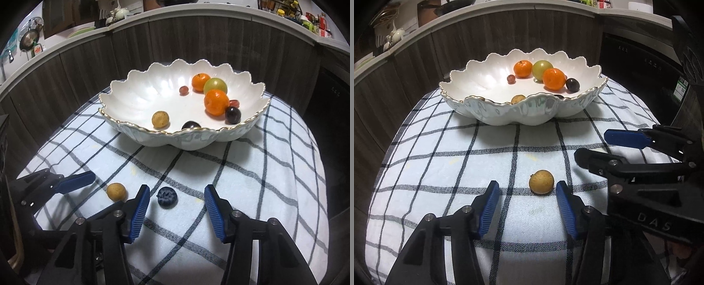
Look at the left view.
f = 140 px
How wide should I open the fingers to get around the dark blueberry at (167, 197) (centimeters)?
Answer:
The dark blueberry at (167, 197): about 2.1 centimeters.
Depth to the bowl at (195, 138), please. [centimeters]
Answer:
Depth: 12.1 centimeters.
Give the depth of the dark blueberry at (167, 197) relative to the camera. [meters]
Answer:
I'd say 0.131 meters.
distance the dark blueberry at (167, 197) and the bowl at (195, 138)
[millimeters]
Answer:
They're about 64 millimeters apart.
